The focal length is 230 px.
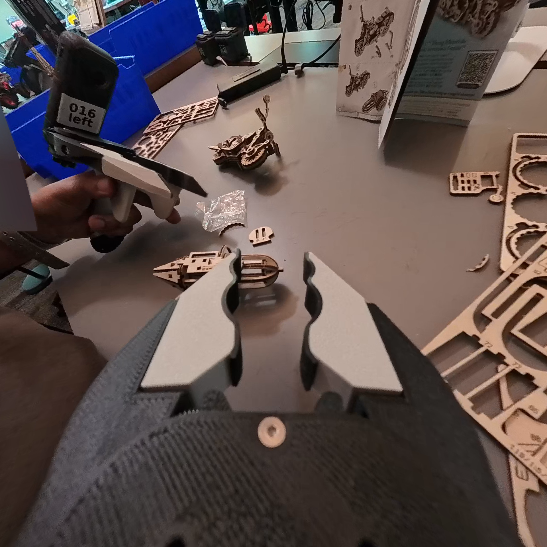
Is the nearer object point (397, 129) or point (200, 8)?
point (397, 129)

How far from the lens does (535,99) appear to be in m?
0.248

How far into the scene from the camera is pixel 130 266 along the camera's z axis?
0.287 meters

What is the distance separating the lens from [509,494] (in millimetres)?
114

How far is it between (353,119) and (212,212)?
0.236 metres

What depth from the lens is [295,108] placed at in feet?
1.263

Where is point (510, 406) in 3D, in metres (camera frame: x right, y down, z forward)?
(0.131, 0.073, 0.127)

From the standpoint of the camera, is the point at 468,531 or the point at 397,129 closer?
the point at 468,531

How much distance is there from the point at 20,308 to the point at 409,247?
216.9 cm

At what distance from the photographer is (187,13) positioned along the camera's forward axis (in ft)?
2.185

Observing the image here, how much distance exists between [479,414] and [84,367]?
0.298m

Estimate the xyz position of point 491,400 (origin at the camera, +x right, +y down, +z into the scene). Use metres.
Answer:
(0.127, 0.074, 0.133)

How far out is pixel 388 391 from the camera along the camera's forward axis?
6.2 centimetres

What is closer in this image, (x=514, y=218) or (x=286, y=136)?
(x=514, y=218)

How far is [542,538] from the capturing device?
10.5cm

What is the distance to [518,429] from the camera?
12.2 centimetres

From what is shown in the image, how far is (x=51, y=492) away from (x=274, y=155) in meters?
0.356

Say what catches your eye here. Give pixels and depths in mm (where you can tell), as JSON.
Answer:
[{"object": "clear bag", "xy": [225, 208]}, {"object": "model", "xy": [207, 267]}, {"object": "assembled motorcycle", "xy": [247, 148], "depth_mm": 299}]
